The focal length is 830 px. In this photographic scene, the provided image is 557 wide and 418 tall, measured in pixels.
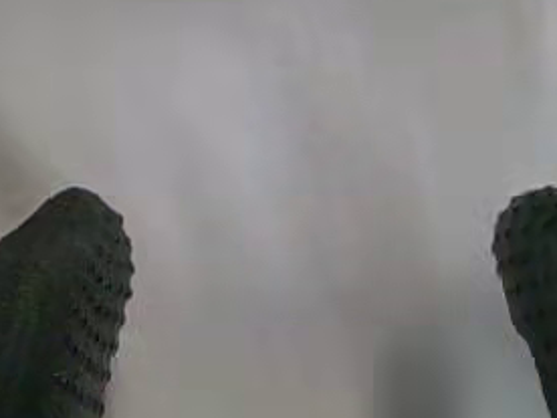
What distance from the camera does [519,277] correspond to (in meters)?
0.10

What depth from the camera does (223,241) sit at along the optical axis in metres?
0.14

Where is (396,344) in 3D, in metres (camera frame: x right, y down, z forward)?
(0.019, 0.022, 0.136)

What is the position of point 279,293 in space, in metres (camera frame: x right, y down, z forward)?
(0.000, 0.014, 0.139)

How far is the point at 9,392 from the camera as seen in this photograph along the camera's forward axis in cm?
6.5

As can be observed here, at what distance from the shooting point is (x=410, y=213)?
147mm

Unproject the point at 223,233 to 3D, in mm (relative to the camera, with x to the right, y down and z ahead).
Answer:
(-10, 4, 144)

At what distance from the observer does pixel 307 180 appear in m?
0.15

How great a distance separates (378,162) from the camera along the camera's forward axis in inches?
6.04

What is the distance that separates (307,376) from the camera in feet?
0.43

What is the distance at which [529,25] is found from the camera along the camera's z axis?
0.623 feet

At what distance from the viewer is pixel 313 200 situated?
148 mm
